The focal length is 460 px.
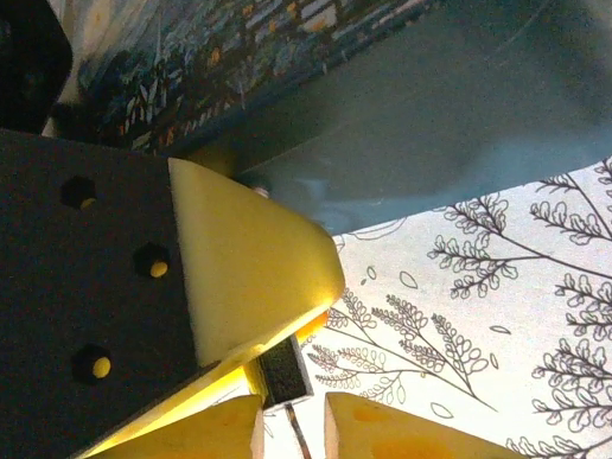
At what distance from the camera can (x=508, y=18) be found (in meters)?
0.062

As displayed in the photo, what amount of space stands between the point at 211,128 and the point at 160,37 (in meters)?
0.036

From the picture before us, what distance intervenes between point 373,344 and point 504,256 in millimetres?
47

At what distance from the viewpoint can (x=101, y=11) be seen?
131mm

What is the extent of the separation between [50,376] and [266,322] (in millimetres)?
33

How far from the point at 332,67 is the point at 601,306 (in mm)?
84

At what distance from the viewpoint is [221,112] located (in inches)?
3.08

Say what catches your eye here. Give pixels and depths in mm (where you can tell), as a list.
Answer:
- padlock [285,370]: 92 mm
- thin silvery key [305,446]

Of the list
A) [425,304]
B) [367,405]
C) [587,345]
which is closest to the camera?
[367,405]

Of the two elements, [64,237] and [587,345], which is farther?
[587,345]

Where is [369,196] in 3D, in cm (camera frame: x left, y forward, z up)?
(-1.5, 11.3, 0.8)

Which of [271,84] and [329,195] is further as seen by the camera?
[329,195]

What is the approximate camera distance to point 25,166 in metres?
0.072

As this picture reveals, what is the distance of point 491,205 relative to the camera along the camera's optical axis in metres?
0.126

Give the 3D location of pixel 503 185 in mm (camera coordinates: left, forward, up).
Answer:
(-49, 117, 11)

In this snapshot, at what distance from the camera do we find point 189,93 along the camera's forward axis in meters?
0.086

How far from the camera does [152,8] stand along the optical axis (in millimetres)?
108

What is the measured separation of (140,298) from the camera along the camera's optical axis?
0.068m
